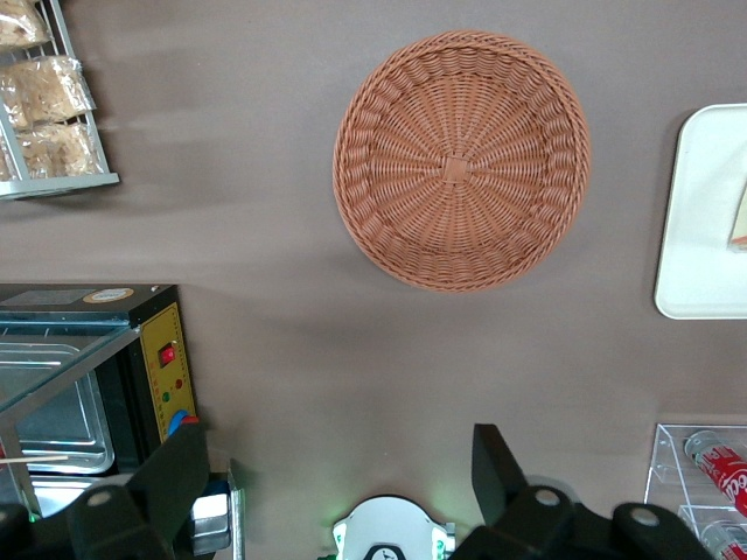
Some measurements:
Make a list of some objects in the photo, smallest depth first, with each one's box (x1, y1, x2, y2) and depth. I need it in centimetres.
gray metal rack: [0, 0, 119, 201], 46.4 cm
plastic-wrapped bread: [4, 55, 95, 124], 54.6 cm
round wicker basket: [334, 32, 591, 292], 55.4 cm
black yellow toaster oven: [0, 284, 196, 516], 56.2 cm
plastic-wrapped bread: [18, 123, 103, 176], 56.4 cm
white rectangular tray: [655, 104, 747, 320], 58.5 cm
red soda bottle: [684, 430, 747, 517], 59.3 cm
metal oven tray: [0, 342, 114, 475], 61.0 cm
clear plastic bin: [644, 424, 747, 537], 68.0 cm

